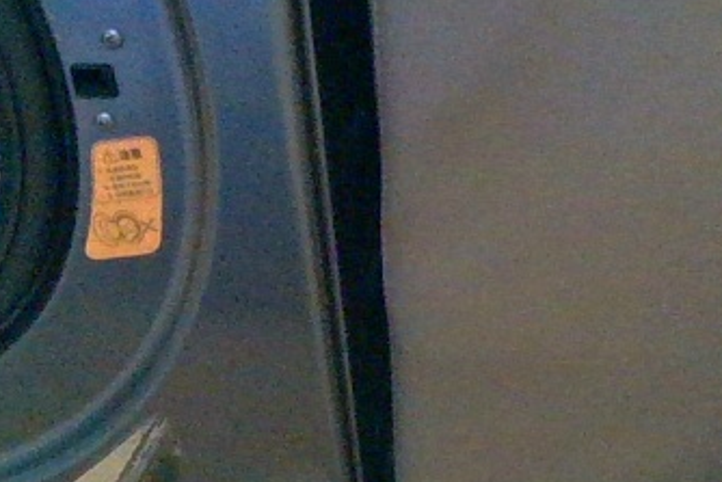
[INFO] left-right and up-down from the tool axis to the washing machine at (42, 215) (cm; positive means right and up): -20.3, -13.0
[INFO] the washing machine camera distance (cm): 41.4
